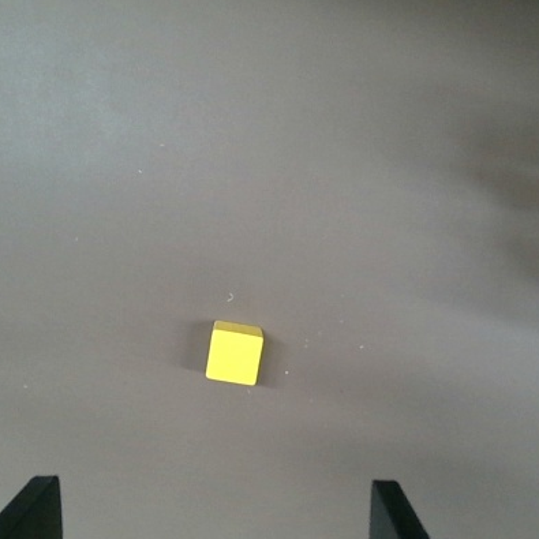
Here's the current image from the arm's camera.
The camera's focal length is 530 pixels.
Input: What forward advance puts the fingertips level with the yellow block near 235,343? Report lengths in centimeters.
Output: Approximately 34.3cm.
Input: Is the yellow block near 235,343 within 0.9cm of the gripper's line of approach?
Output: no
